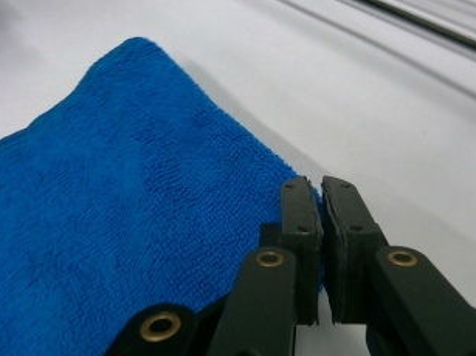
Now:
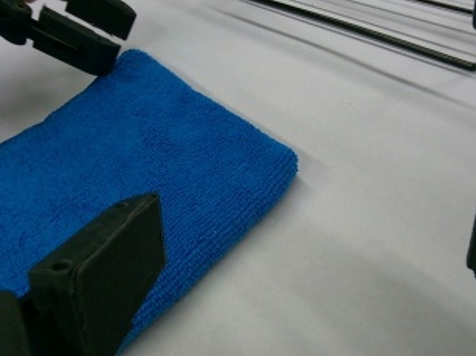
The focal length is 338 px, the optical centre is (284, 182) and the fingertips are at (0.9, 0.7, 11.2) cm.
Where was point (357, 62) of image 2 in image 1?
[430, 72]
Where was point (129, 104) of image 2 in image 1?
[129, 120]
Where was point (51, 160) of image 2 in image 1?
[34, 188]
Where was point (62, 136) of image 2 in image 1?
[49, 155]
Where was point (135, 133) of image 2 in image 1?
[136, 168]
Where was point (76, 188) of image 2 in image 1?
[63, 237]
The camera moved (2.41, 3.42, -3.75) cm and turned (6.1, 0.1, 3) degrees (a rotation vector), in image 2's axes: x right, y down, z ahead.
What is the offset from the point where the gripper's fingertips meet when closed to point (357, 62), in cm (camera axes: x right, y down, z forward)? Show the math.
Same point in image 1: (430, 72)
Lens distortion: small
With the camera's turn undone = (430, 72) rotated by (-6.1, -0.1, -3) degrees = (420, 103)
Shift in x = 420 - 357 = 63 px
Pixels from centre = 420 - 284 = 136 px
Depth = (focal length * move right - pixels from centre * move ahead) / shift = (338 * 2.41 - 136 * (-3.75)) / 63 = (814.58 - (-510)) / 63 = 1324.58 / 63 = 21.0 cm
Right of the camera = (x - centre x) * depth / focal length = (357 - 284) * 21.0 / 338 = 4.5 cm
Down from the camera = (y - centre y) * depth / focal length = (62 - 182) * 21.0 / 338 = -7.5 cm
From the fingertips = (right, down, depth) - fingertips = (4.5, -7.5, 21.0) - (0.9, 0.7, 11.2) = (3.6, -8.2, 9.8) cm
Between the fingers? no
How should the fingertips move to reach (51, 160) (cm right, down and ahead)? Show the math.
Same point in image 1: (34, 188)
Lens distortion: small
With the camera's turn undone = (34, 188) rotated by (-6.1, -0.1, -3) degrees = (32, 238)
Shift in y = 238 - 160 = 78 px
Pixels from centre = 238 - 182 = 56 px
Depth = (focal length * move down - pixels from centre * move ahead) / shift = (338 * 3.42 - 56 * (-3.75)) / 78 = (1155.96 - (-210)) / 78 = 1365.96 / 78 = 17.5 cm
Right of the camera = (x - centre x) * depth / focal length = (51 - 284) * 17.5 / 338 = -12.1 cm
Down from the camera = (y - centre y) * depth / focal length = (160 - 182) * 17.5 / 338 = -1.1 cm
From the fingertips = (right, down, depth) - fingertips = (-12.1, -1.1, 17.5) - (0.9, 0.7, 11.2) = (-13.0, -1.8, 6.3) cm
Between the fingers? no
